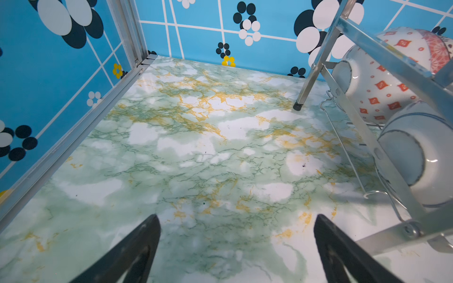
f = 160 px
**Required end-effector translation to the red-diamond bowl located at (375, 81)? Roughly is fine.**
right by 167 mm, up by 55 mm, forward by 131 mm

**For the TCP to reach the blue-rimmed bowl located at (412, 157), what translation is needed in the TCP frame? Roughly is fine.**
right by 146 mm, up by 12 mm, forward by 45 mm

